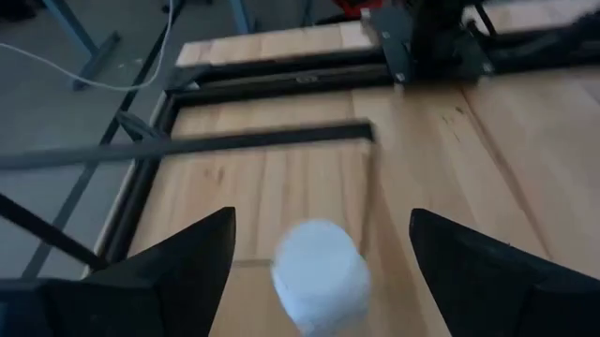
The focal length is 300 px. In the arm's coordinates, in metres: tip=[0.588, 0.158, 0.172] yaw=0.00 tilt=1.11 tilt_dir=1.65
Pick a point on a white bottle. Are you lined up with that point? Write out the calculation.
White bottle: pixel (321, 275)
Where the gripper would land if it went straight down: (338, 272)
Error right in the picture: about -0.008 m
Error up in the picture: about -0.001 m
Picture right, in the arm's axes = (cos(yaw), sin(yaw)) = (cos(0.00), sin(0.00)) = (1.000, 0.000)
Picture up, in the arm's axes = (-sin(yaw), cos(yaw)) = (0.000, 1.000)
Move = error right * picture right + error up * picture up = -0.008 * (1.000, 0.000) + (-0.001) * (0.000, 1.000) = (-0.008, -0.001) m
Target = tip + move = (0.588, 0.158) + (-0.008, -0.001) = (0.580, 0.157) m
Length of the move = sqrt((-0.008)^2 + (-0.001)^2) = 0.008 m
Lined up (within 0.02 m)? 0.008 < 0.02, so yes
